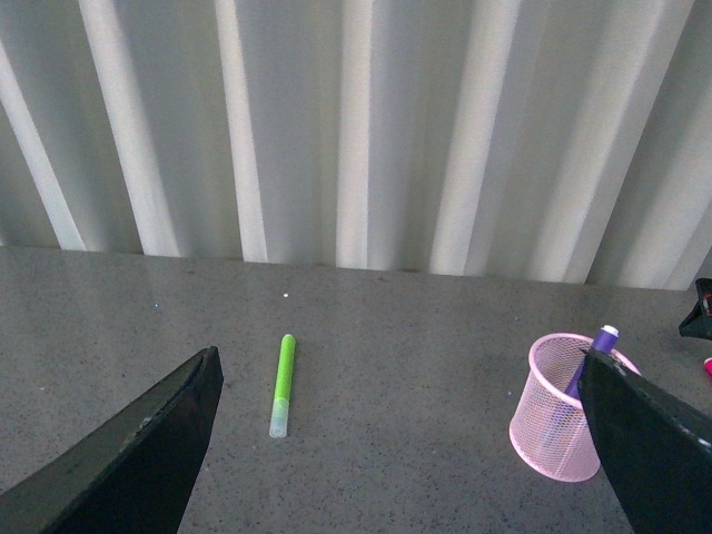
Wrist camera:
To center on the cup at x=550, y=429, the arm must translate right.
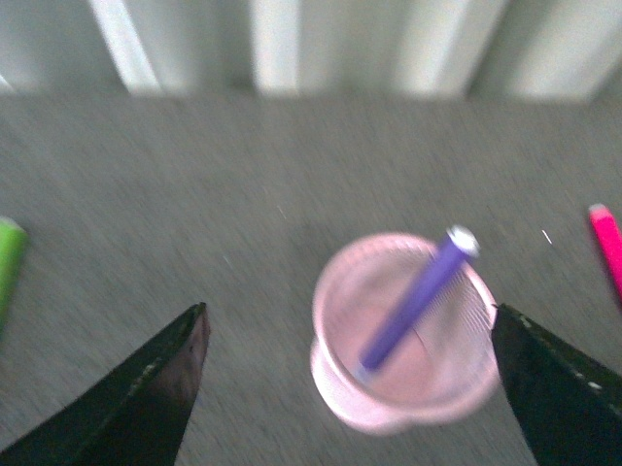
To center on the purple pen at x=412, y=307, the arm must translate right.
